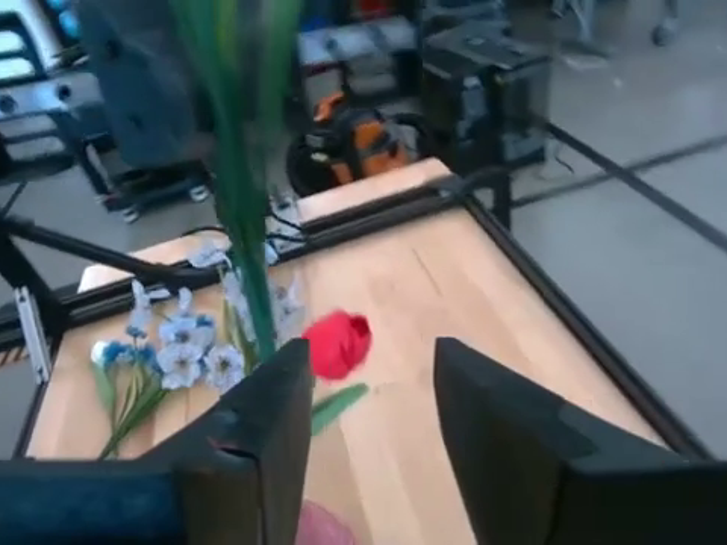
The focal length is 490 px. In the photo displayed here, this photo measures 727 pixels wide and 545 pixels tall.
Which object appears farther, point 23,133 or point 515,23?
point 515,23

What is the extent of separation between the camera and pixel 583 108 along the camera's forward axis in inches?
112.04

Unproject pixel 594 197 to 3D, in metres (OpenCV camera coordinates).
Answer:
(1.021, -0.333, 2.248)

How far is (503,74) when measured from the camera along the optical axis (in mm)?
2189

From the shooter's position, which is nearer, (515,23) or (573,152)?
(573,152)

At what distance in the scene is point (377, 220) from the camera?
84.6cm

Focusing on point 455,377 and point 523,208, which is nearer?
point 455,377

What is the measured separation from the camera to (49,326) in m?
0.77

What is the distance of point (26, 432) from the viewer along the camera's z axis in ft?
2.11

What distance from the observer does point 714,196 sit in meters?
2.09

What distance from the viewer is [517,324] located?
24.92 inches

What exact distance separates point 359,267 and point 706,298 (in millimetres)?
1494

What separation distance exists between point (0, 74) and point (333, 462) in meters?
0.47

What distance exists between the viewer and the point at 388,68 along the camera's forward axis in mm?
208

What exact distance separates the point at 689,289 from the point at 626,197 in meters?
0.59

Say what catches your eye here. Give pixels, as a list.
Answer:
- red tulip (340,344)

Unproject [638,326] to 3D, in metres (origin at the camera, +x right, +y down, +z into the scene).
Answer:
(0.906, 0.179, 1.679)

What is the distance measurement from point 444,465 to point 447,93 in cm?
202.6
